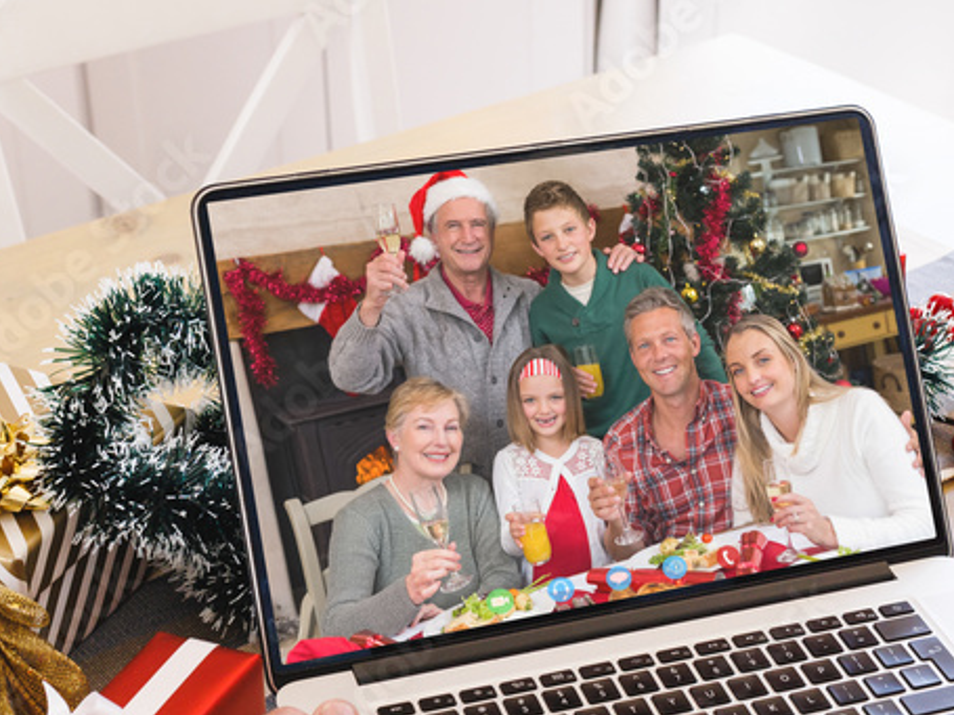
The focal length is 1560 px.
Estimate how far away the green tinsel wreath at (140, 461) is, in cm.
83.0
